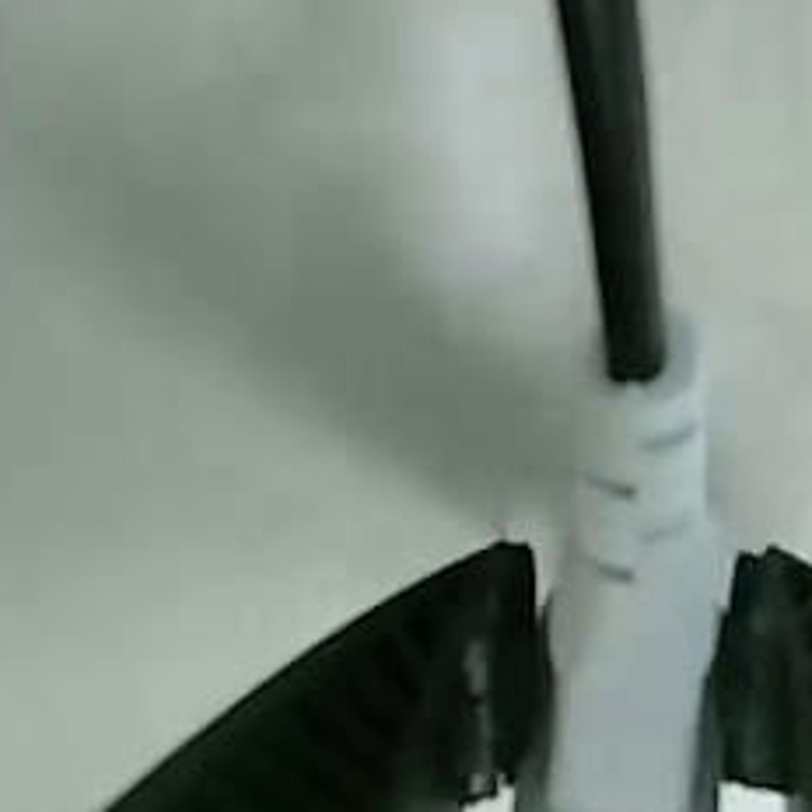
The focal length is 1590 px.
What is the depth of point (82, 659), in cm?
13.8
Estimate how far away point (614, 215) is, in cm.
10.4
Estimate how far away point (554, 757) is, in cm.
11.7
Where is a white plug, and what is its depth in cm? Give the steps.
Pixel: (621, 778)
Opposite edges: (547, 616), (718, 625)
Size in the image = sqrt((718 - 547)**2 + (625 - 616)**2) = 171 px
Physical size ~ 1.3 cm
Distance = focal length * physical size / size in the image = 1590 * 1.3 / 171 = 12.1 cm
